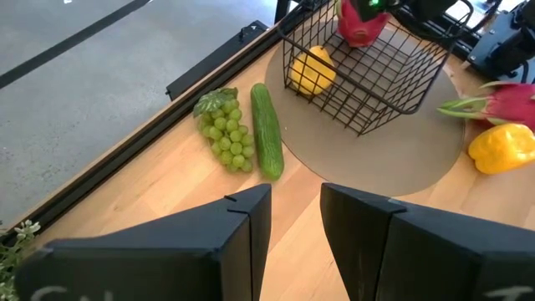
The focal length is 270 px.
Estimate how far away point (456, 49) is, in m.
0.58
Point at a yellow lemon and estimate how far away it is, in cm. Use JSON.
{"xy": [313, 75], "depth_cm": 43.9}
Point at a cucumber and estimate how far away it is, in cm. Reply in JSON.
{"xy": [264, 115], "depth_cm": 42.6}
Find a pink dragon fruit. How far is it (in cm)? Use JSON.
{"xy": [506, 107], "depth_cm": 44.7}
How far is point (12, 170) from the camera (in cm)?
110.5
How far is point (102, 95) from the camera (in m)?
1.32
